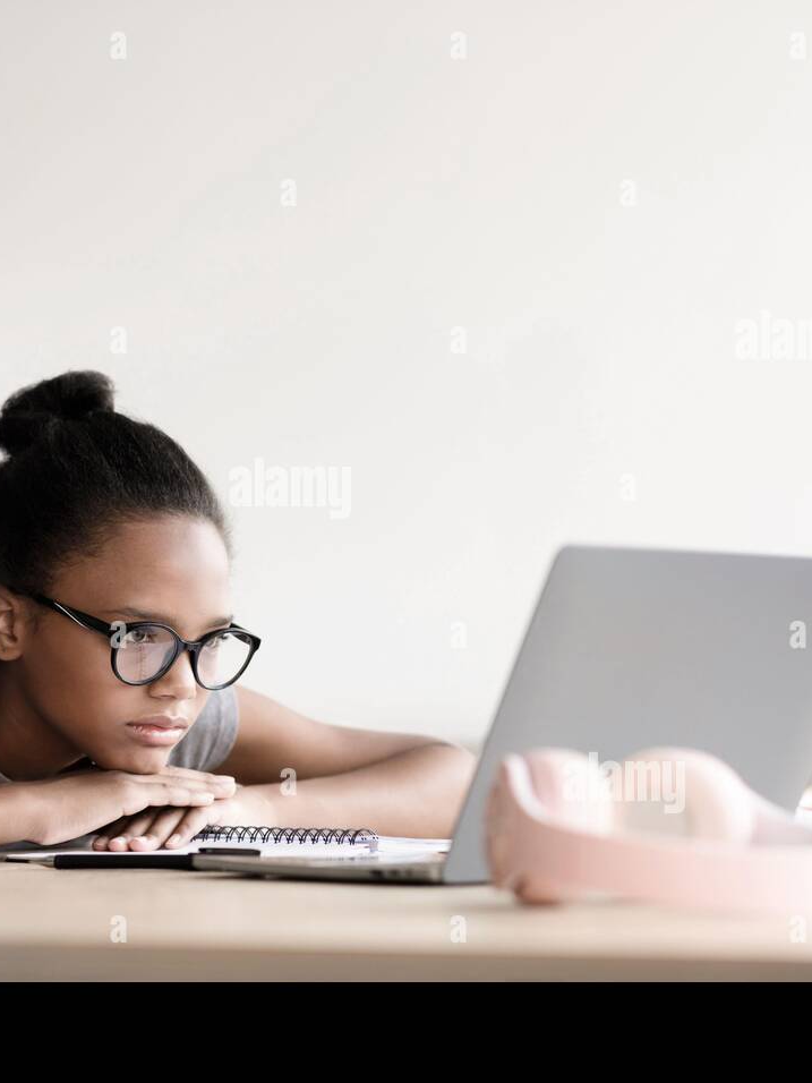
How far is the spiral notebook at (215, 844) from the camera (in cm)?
117.1
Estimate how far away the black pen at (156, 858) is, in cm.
104.5
